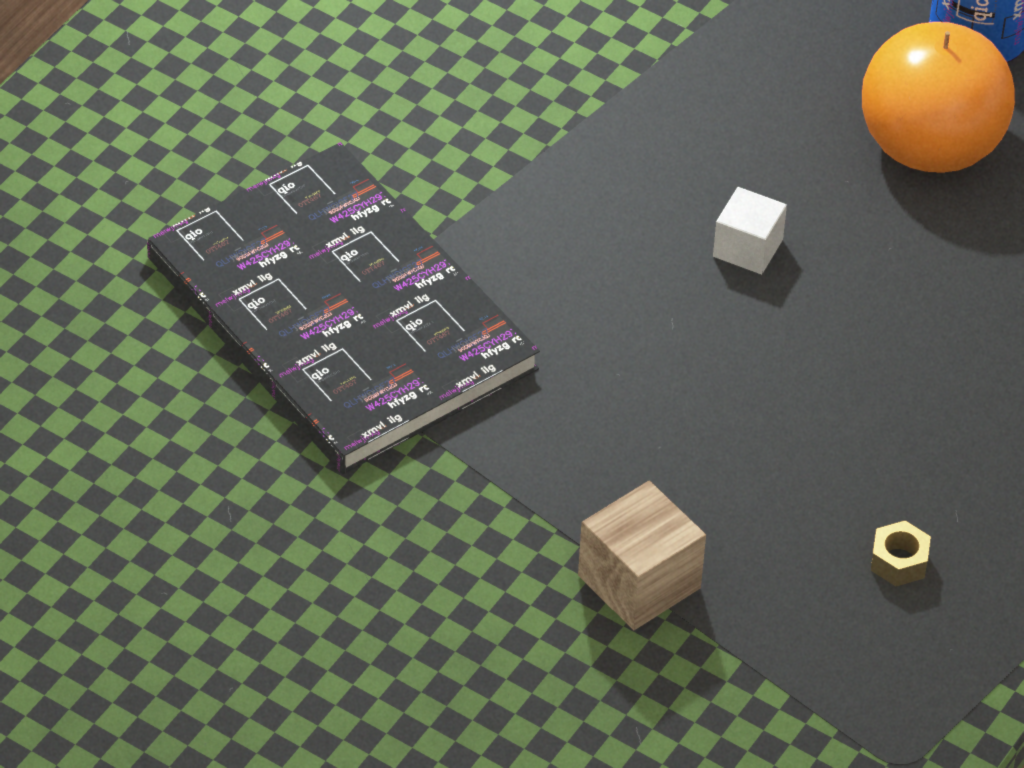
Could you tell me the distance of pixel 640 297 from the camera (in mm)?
2128

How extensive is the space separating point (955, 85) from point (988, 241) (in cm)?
8.3

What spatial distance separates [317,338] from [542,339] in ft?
0.37

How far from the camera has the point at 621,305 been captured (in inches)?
83.65

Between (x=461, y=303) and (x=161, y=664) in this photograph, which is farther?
(x=461, y=303)

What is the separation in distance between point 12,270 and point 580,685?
0.38 m

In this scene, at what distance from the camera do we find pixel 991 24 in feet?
7.25

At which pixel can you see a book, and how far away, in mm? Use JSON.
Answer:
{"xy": [342, 306], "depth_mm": 2100}

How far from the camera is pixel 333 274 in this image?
2114mm

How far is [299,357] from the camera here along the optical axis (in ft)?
6.82

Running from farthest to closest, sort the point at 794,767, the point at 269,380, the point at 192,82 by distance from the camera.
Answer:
the point at 192,82 → the point at 269,380 → the point at 794,767

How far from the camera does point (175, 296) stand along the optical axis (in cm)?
212.1

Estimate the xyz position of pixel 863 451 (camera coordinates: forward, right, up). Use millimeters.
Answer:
(2068, 170, -33)

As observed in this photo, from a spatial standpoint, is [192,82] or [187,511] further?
[192,82]

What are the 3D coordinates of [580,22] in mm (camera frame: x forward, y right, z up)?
(2254, 36, 191)

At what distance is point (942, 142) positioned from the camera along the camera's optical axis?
2.15 m

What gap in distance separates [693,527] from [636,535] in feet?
0.09

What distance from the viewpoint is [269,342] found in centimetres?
208.3

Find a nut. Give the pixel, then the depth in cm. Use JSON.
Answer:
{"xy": [903, 541], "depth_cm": 202.4}
